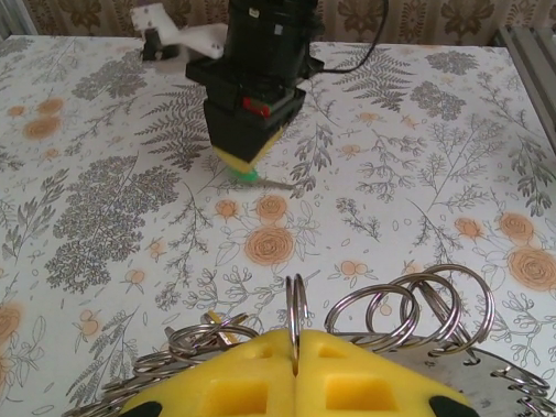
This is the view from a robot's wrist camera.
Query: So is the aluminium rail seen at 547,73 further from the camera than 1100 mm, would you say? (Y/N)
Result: N
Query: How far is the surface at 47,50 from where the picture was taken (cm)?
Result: 59.7
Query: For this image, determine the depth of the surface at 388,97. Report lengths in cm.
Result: 47.6
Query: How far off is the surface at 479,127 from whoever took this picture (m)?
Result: 0.432
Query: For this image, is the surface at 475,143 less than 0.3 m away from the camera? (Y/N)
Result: N
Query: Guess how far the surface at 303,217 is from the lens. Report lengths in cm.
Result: 36.5
